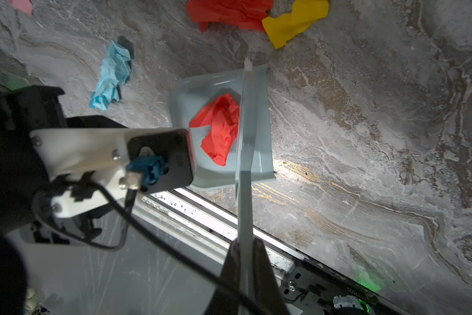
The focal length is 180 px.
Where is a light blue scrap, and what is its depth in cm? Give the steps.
Pixel: (115, 70)
Endpoints: (102, 110), (122, 47)
Size in the image = sqrt((122 - 102)^2 + (110 - 47)^2) = 66 px
Real size ≈ 8.4 cm
Depth = focal length * real size / size in the image = 180 * 8.4 / 66 = 22.9 cm
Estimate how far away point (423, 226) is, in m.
0.22
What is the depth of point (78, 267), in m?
0.39
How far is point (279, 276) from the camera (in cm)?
28.1
